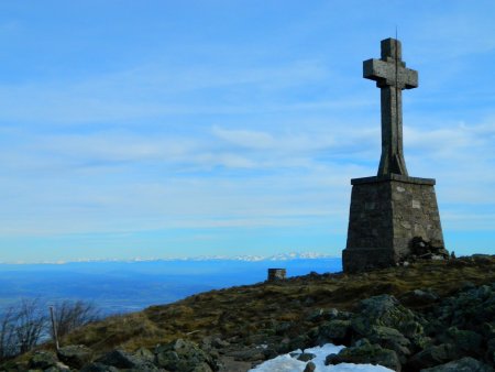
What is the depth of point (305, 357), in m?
9.203
